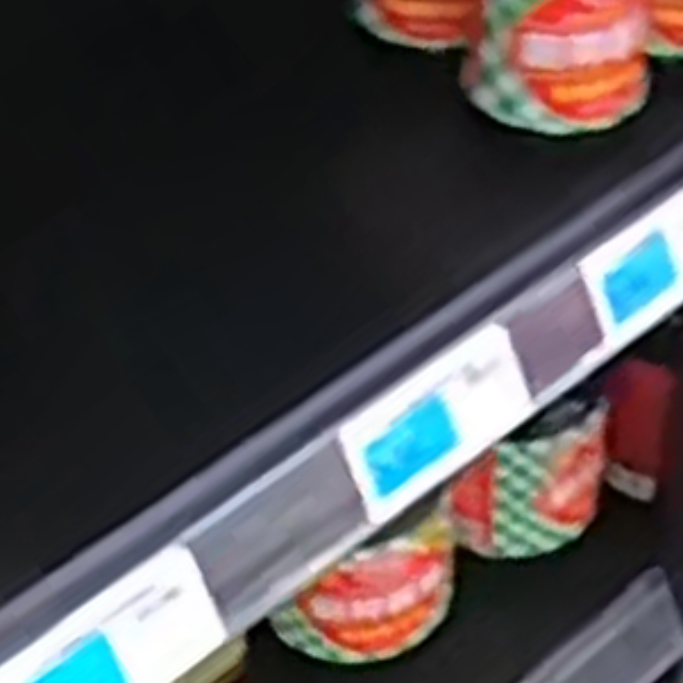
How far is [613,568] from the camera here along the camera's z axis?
91.1 centimetres

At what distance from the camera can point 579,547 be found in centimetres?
91.1

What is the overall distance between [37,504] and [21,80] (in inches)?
8.53

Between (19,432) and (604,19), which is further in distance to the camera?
(19,432)

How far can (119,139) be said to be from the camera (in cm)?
84.4

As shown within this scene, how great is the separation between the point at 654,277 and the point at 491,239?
17.8cm

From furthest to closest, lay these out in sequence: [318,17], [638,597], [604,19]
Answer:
[638,597]
[318,17]
[604,19]

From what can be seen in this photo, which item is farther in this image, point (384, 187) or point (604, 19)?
point (384, 187)

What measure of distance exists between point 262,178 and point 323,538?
12.14 inches

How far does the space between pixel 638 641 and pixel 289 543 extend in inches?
16.16

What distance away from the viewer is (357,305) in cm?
86.5

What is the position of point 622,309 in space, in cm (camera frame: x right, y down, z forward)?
(11.3, -1.3, 66.1)

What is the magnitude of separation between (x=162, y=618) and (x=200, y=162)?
0.352 m

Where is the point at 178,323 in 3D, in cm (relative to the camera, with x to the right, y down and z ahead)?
(-8.4, -1.0, 87.0)

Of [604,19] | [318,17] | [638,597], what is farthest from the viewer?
[638,597]

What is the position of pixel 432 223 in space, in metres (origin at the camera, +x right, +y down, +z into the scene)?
(0.046, -0.060, 0.846)

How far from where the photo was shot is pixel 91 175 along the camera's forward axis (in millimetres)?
848

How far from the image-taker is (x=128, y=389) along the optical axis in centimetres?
87.4

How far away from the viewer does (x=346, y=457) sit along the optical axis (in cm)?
58.2

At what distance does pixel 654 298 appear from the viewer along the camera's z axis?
67.1 centimetres

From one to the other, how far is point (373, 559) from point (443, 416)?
7.75 inches

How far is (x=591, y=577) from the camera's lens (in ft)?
2.986
